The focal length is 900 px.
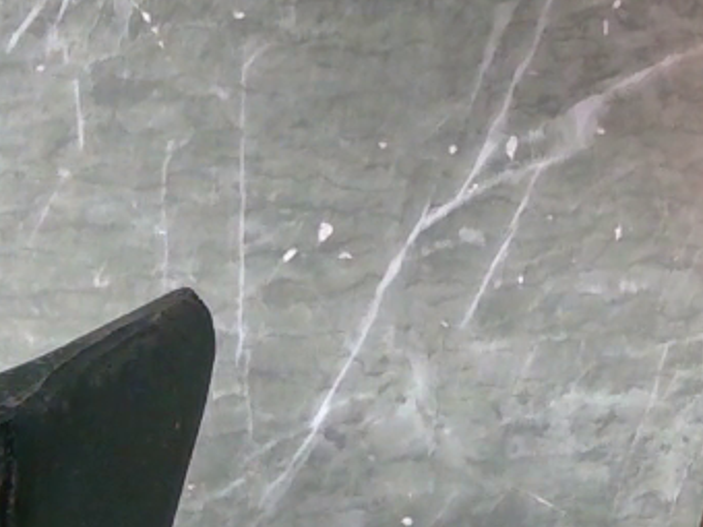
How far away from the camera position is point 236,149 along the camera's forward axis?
28.3 cm

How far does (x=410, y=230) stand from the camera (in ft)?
0.962

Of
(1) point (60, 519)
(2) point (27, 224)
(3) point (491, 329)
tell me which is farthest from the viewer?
(3) point (491, 329)

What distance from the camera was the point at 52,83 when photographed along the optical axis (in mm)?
275

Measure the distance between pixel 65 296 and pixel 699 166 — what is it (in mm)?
212

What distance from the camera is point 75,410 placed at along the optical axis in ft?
0.349

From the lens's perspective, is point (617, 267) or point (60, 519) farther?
point (617, 267)

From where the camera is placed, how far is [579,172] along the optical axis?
296 millimetres

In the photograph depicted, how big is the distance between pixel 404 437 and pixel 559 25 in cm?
14.7

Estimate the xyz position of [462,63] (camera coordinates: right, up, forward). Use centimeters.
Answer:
(3.6, 6.5, 28.6)

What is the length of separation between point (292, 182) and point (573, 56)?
10.2 cm

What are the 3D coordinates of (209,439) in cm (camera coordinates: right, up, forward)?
(-4.3, -5.5, 29.6)

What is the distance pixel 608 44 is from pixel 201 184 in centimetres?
14.1

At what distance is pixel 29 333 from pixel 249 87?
98 mm

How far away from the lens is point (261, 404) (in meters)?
0.297

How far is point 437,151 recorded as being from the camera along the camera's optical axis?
290 millimetres

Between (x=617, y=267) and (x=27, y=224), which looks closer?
(x=27, y=224)

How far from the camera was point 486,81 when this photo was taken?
0.945 ft

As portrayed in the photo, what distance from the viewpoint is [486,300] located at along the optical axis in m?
0.300

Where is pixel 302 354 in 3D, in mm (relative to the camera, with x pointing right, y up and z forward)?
(-14, -29, 296)

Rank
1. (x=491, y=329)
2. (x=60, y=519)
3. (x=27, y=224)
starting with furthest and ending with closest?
(x=491, y=329) → (x=27, y=224) → (x=60, y=519)

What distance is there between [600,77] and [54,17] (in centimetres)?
17.1

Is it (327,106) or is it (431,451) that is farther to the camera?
(431,451)
